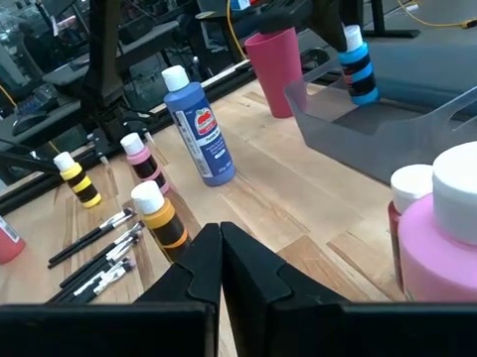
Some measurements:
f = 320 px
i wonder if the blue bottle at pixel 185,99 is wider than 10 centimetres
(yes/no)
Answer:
No
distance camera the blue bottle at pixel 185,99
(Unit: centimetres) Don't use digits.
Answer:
Thirty-eight centimetres
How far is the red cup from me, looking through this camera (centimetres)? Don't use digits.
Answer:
Forty-seven centimetres
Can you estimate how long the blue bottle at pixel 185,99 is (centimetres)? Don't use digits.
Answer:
Seventeen centimetres
